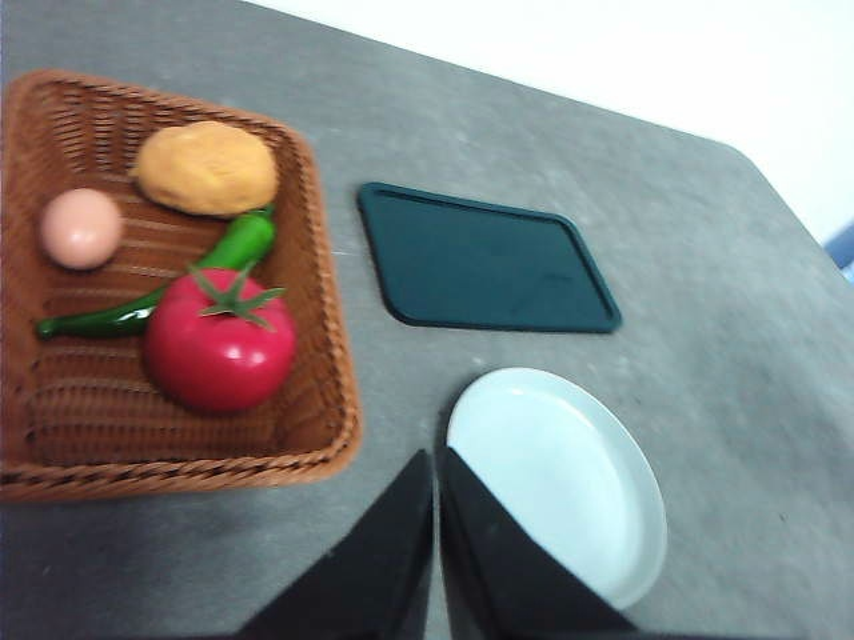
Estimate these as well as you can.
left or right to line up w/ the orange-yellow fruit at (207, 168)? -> left
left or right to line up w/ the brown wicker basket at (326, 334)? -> left
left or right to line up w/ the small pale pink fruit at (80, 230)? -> left
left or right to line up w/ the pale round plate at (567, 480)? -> right
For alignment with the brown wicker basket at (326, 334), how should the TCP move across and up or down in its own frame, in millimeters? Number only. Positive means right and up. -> [-70, -68]
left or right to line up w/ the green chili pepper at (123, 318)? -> left
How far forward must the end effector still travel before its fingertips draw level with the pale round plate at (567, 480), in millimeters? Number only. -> 291
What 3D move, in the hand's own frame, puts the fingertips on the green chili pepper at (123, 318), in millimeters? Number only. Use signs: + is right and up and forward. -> [-183, -51, 227]
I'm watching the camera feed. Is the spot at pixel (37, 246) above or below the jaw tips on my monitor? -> above
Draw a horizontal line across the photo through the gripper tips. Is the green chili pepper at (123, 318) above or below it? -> above
